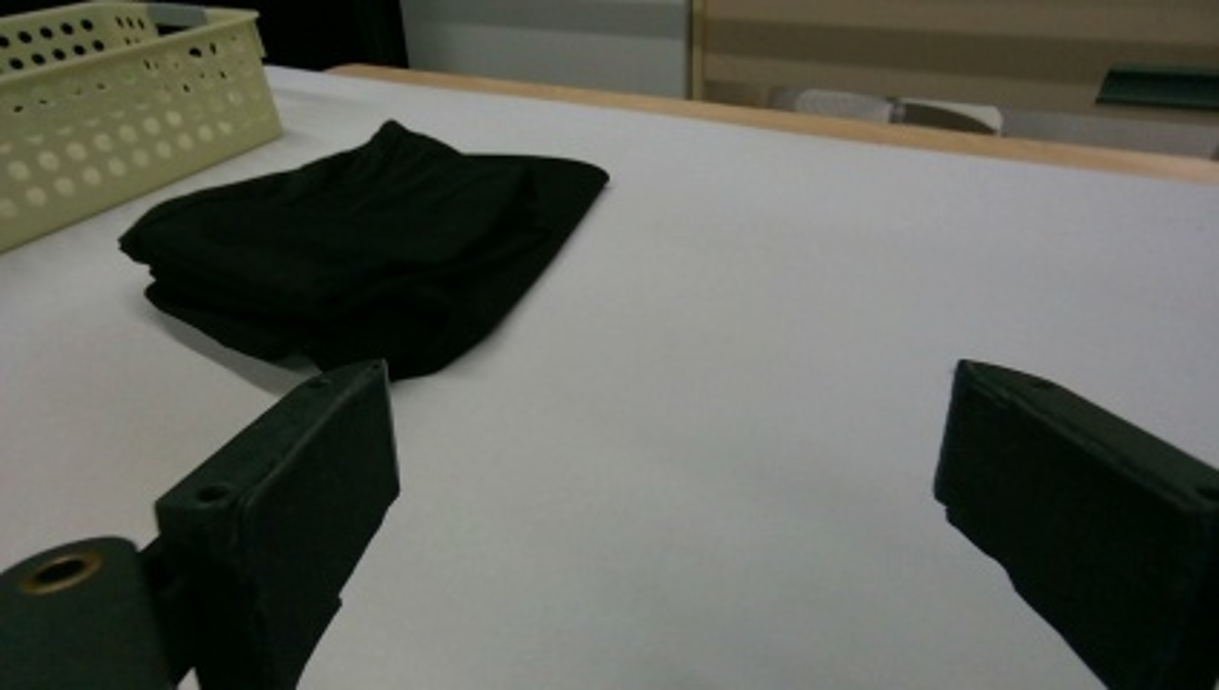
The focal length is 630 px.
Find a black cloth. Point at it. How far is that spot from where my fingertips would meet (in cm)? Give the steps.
Where the fingertips would meet: pixel (657, 380), depth ~ 11.2 cm
Black cloth: pixel (357, 251), depth ~ 25.5 cm
Forward = object depth - fingertip depth = 25.5 - 11.2 = 14.3 cm
Right of the fingertips ~ -11.1 cm
Down from the fingertips ~ -4.4 cm
Total distance = sqrt(forward**2 + right**2 + down**2) = sqrt(14.3**2 + (-11.1)**2 + (-4.4)**2) = 18.6 cm
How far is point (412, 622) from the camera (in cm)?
16.4
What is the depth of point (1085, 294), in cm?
25.3
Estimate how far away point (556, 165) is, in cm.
36.5
